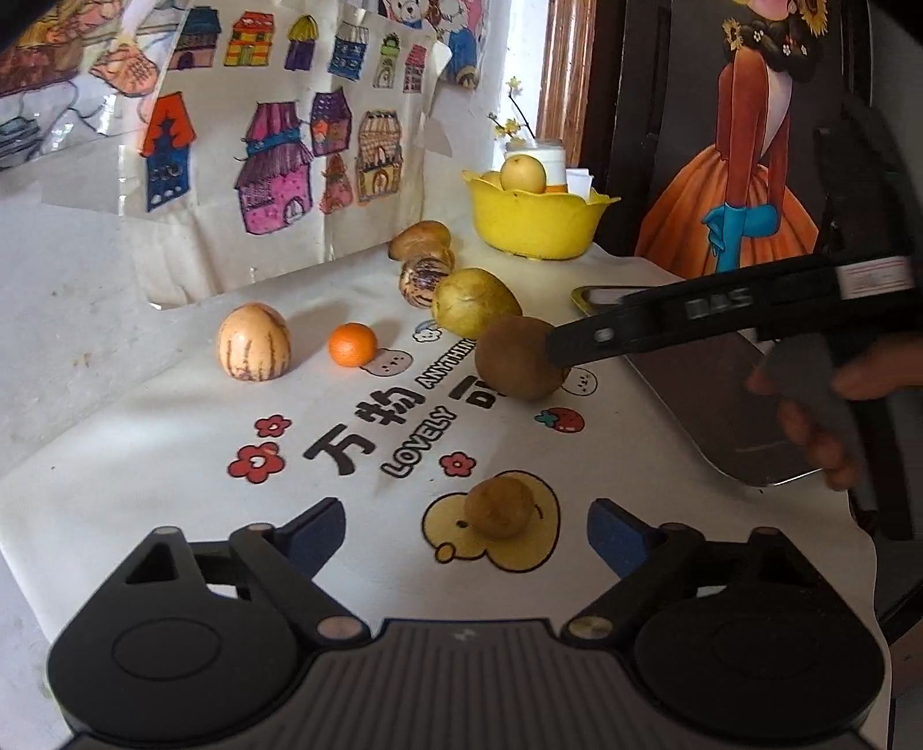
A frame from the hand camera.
Going from the bottom of the image toward the top, which do you get to later: the kiwi near 511,360 or the small brown round fruit near 501,503?
The kiwi
If the arm drove the camera straight at either of the kiwi near 511,360 or the small brown round fruit near 501,503 at the same speed, which would leave more time to stop before impact?
The kiwi
